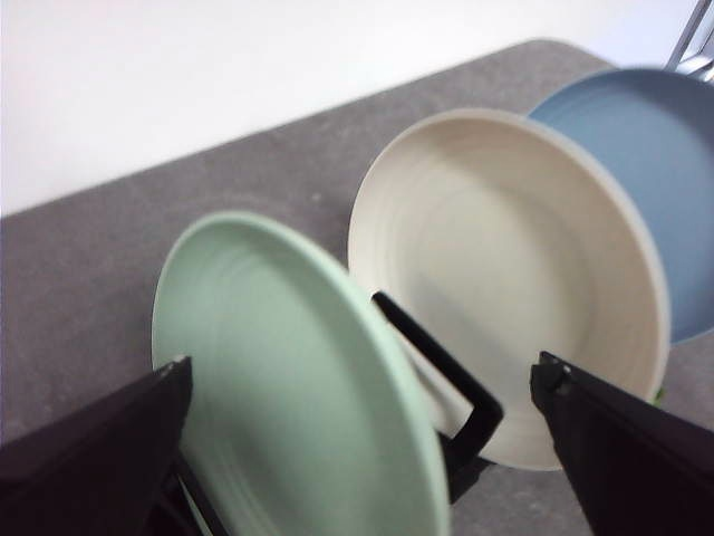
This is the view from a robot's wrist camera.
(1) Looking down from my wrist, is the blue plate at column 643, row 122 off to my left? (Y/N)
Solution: N
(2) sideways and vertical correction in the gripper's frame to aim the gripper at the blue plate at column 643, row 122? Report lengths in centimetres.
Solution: right by 20.4 cm, up by 4.2 cm
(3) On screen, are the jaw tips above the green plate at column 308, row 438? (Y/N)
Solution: Y
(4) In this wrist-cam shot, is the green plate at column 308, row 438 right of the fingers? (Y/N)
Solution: N
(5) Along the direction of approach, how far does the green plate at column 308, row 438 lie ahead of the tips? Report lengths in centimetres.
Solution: about 8.1 cm
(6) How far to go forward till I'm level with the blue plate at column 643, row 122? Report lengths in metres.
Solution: about 0.273 m
